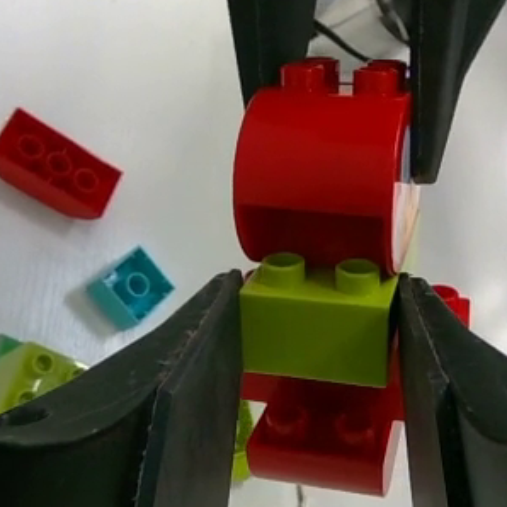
How broad is the yellow-green brick near (317, 324), in centimeters? Round it. Reply in plain English.
A grasp on the yellow-green brick near (317, 324) requires a jaw opening of about 3 cm.
